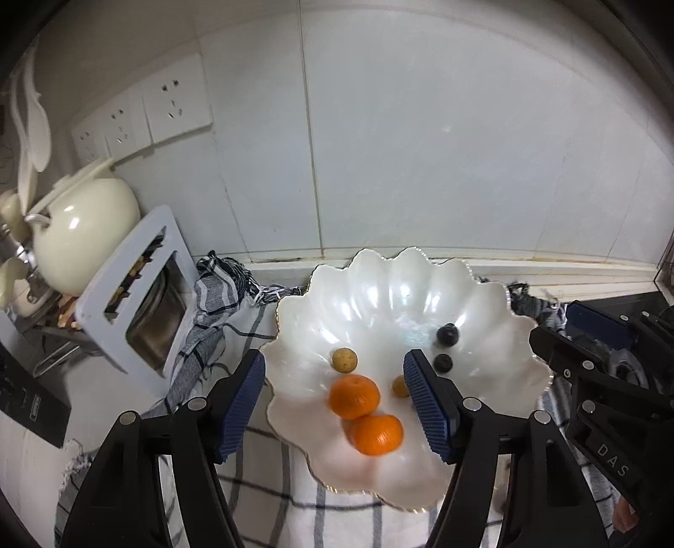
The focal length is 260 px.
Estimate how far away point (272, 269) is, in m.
0.344
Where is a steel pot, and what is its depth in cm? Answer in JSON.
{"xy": [160, 324], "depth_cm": 26.8}
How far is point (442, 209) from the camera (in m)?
0.290
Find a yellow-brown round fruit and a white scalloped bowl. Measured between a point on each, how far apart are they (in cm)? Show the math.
Yellow-brown round fruit: at (344, 359), depth ~ 25.6 cm
White scalloped bowl: at (379, 295), depth ~ 31.2 cm
Gap across the image ~ 7.7 cm
Depth gap = 31.2 - 25.6 = 5.6 cm
Distance = sqrt(gap across the image**2 + depth gap**2) = sqrt(7.7**2 + 5.6**2) = 9.5 cm
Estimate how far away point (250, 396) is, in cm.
9.2
